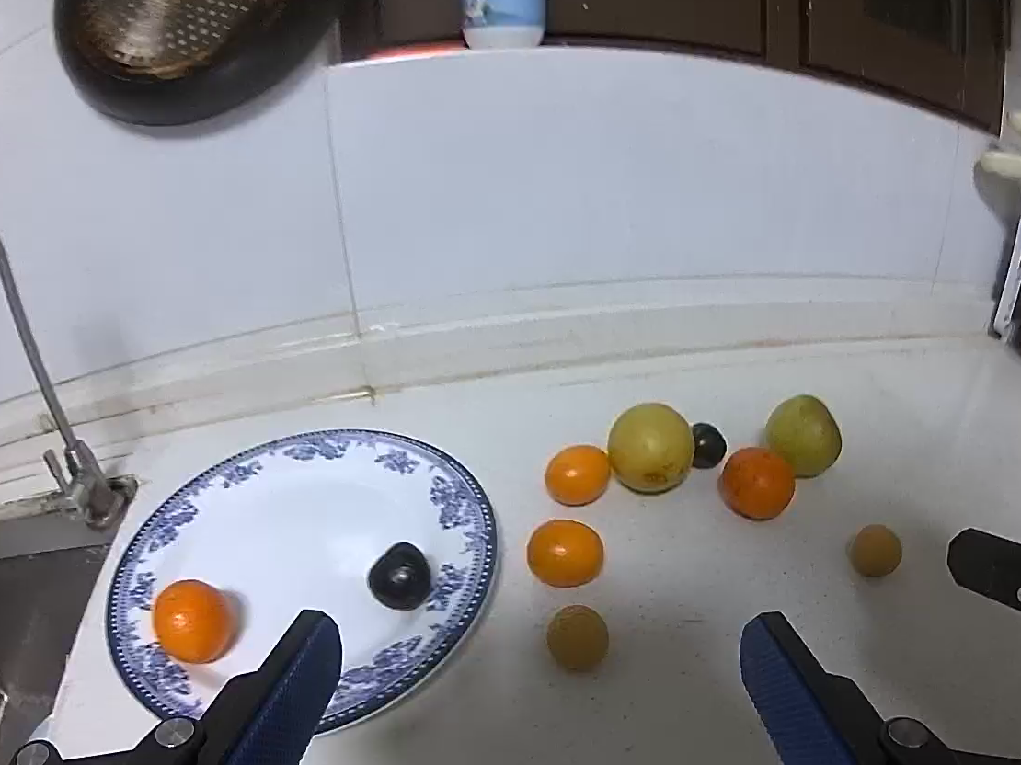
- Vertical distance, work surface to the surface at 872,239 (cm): 10.4
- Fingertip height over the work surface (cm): 10.0
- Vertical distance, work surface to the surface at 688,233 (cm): 10.2
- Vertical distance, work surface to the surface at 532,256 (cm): 8.9
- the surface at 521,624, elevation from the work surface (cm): 0.0
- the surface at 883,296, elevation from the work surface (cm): 4.6
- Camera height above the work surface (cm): 20.6
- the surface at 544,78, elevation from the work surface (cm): 22.4
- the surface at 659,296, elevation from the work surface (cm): 4.9
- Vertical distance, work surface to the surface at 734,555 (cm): 0.0
